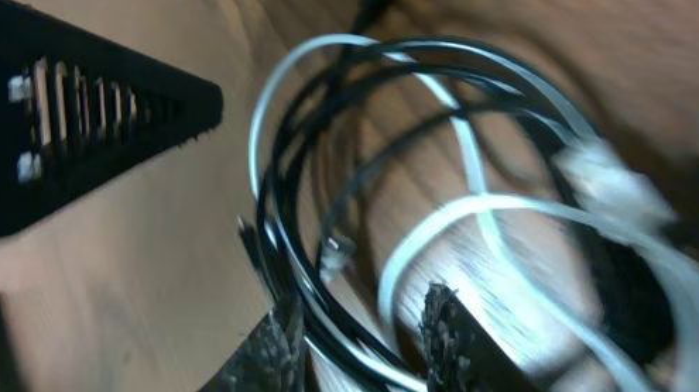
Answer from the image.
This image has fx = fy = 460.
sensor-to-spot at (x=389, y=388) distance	168 mm.
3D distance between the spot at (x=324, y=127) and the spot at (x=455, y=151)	60 mm.
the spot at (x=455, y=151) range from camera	156 mm.
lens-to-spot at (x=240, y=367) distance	72 mm.
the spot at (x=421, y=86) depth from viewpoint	164 mm.
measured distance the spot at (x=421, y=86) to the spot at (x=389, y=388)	110 mm.
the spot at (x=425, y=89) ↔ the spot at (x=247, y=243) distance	114 mm.
